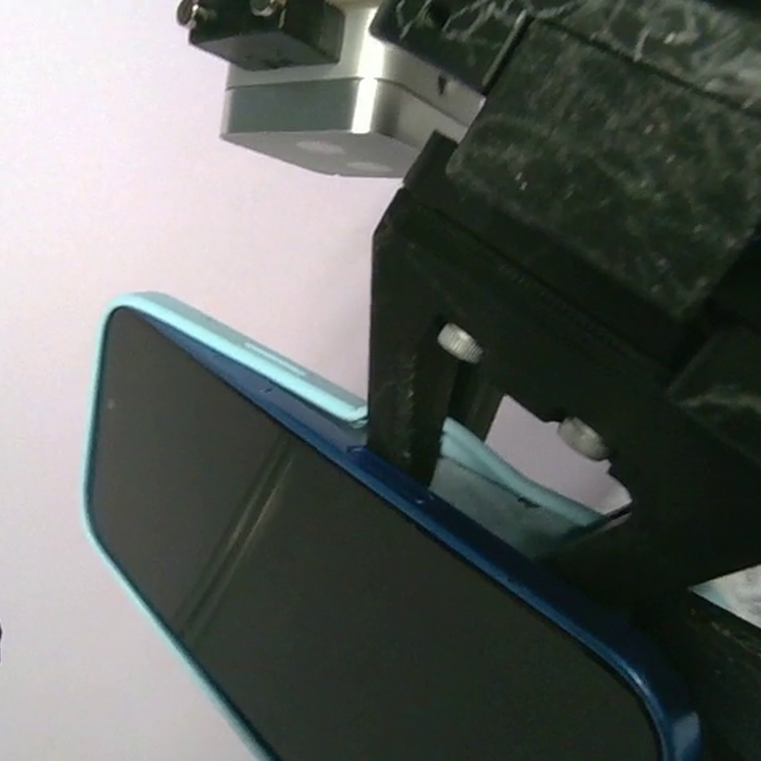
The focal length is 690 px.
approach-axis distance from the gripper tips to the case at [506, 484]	1 inch
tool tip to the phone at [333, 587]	1 inch
